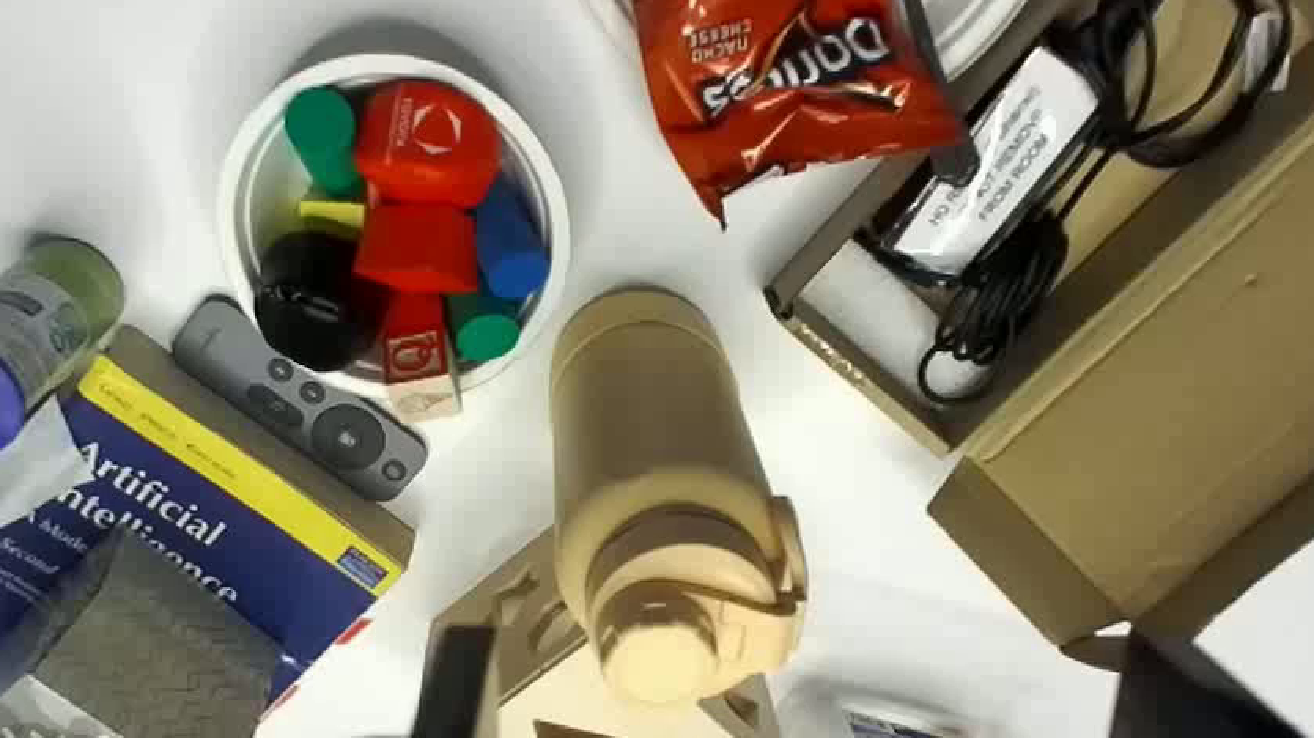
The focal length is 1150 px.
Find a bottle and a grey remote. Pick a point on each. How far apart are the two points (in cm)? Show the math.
Bottle: at (14, 342), depth ≈ 46.7 cm
Grey remote: at (315, 416), depth ≈ 60.3 cm
Offset across the image ≈ 9.1 cm
Depth offset = 60.3 - 46.7 = 13.6 cm
Distance = sqrt(offset across the image^2 + depth offset^2) = sqrt(9.1^2 + 13.6^2) = 16.4 cm
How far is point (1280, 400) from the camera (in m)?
0.543
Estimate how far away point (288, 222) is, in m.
0.532
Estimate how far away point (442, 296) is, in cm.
52.4
